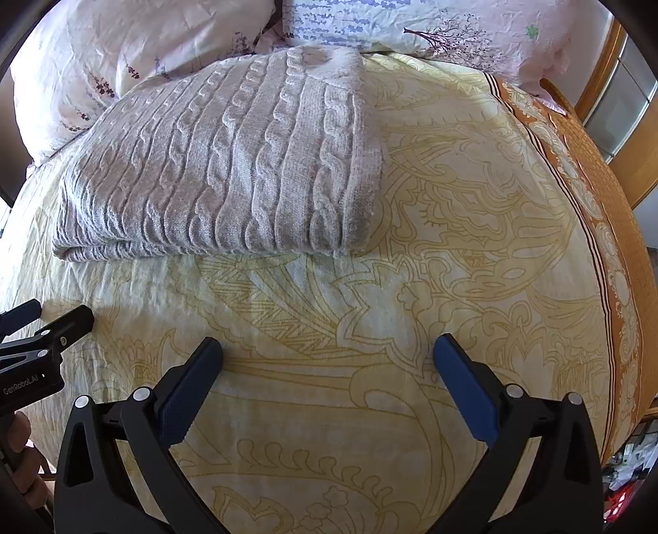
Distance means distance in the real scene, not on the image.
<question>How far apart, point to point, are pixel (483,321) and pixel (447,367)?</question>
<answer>Roughly 4.0 centimetres</answer>
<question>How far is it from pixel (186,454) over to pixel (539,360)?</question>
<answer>Roughly 20.0 centimetres</answer>
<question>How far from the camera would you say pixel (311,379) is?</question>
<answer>Roughly 10.5 centimetres</answer>
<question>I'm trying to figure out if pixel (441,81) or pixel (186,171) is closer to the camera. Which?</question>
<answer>Pixel (186,171)</answer>
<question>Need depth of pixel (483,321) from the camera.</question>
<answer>Roughly 11.5 centimetres</answer>
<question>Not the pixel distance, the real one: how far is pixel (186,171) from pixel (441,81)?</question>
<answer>Roughly 27.9 centimetres</answer>
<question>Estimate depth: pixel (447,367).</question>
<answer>Roughly 9.3 centimetres</answer>
